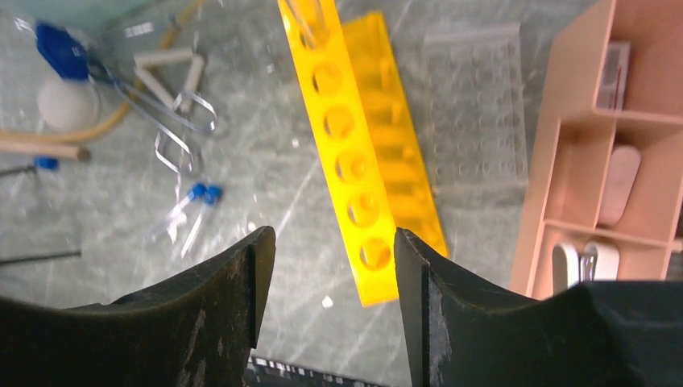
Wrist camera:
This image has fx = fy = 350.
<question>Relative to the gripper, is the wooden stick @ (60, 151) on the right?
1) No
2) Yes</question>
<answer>1</answer>
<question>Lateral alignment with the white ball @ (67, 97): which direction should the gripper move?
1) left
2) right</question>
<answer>1</answer>
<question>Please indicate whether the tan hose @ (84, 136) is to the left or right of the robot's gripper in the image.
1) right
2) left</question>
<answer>2</answer>
